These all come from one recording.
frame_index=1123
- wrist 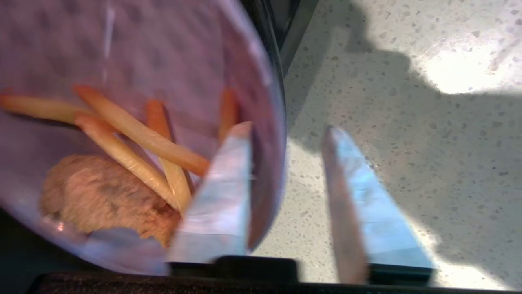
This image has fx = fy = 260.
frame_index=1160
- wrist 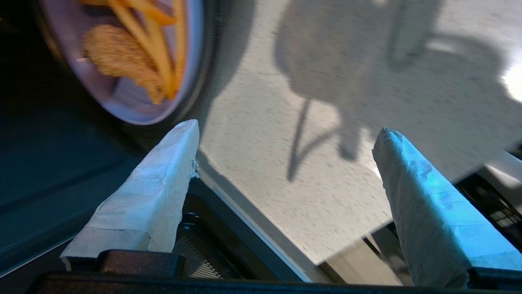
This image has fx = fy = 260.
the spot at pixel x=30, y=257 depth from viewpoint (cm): 21
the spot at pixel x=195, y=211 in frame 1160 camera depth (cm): 30
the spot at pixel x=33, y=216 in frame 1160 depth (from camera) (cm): 24
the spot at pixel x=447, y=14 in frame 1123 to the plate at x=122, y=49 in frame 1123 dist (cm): 19
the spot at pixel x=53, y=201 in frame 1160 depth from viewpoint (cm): 26
